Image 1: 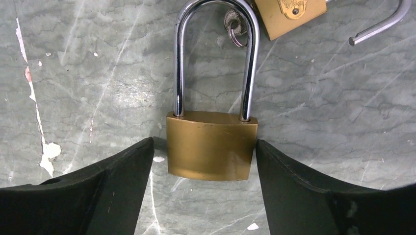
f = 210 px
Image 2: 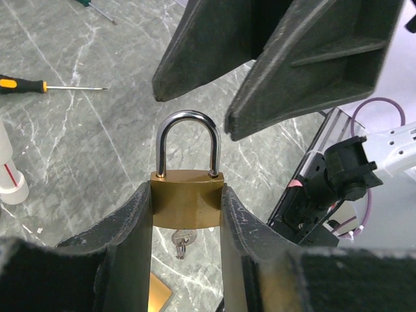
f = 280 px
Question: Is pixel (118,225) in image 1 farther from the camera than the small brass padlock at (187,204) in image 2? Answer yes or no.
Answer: No

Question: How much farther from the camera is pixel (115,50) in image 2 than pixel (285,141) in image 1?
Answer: 0.418m

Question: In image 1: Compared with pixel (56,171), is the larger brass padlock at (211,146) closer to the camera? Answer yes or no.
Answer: Yes

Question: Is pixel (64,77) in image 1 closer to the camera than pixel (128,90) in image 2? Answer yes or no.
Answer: Yes

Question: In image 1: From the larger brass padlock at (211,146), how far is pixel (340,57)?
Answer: Approximately 0.094m

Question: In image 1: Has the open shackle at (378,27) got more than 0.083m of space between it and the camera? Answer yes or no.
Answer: Yes

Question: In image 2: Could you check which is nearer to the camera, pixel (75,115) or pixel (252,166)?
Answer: Pixel (75,115)

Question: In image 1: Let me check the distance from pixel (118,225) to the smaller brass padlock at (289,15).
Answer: Approximately 0.129m

